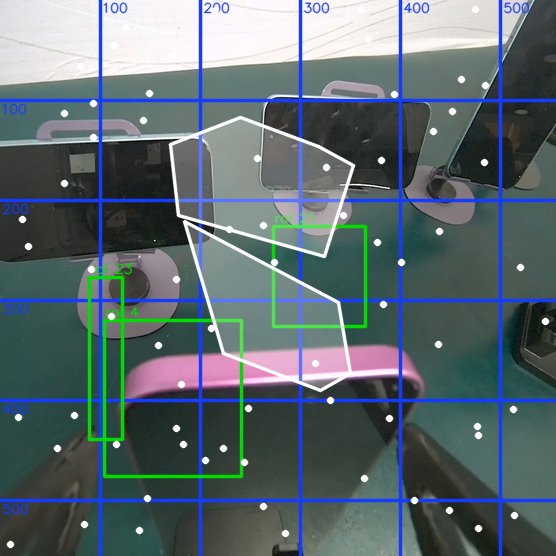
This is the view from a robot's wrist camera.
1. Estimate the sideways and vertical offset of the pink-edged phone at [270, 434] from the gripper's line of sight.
0.6 centimeters to the right, 1.8 centimeters up
